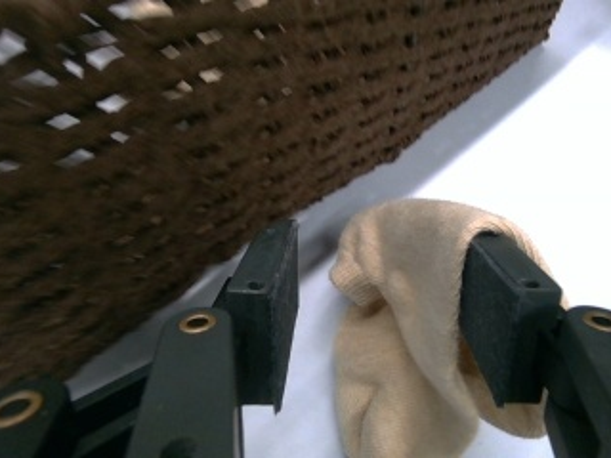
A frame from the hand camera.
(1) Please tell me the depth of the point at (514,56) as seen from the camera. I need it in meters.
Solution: Maybe 0.275 m.
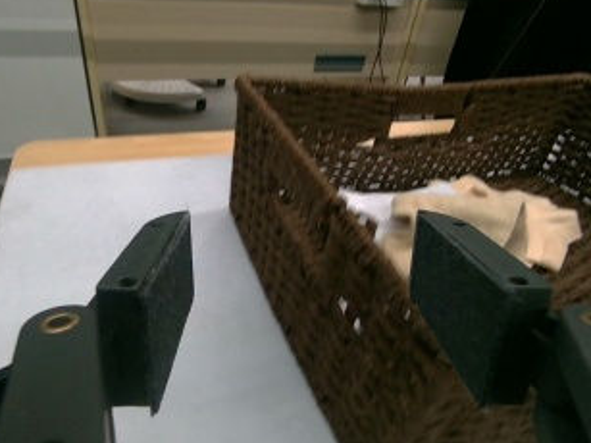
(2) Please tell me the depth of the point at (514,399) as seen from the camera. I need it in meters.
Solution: Maybe 0.077 m.
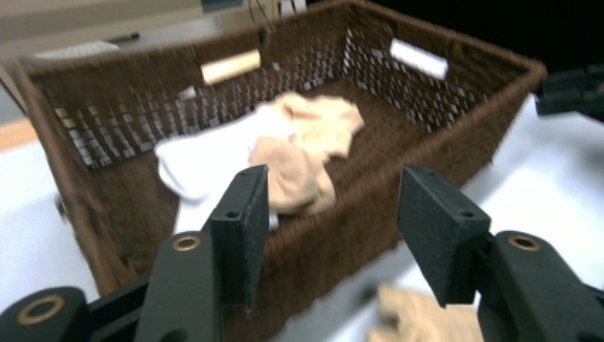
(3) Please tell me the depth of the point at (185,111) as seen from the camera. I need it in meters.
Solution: Maybe 0.357 m.
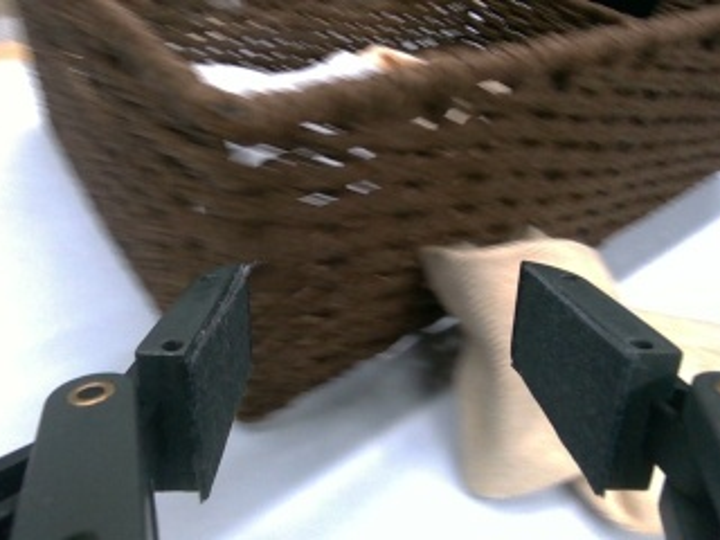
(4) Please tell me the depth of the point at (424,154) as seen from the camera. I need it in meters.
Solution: Maybe 0.138 m.
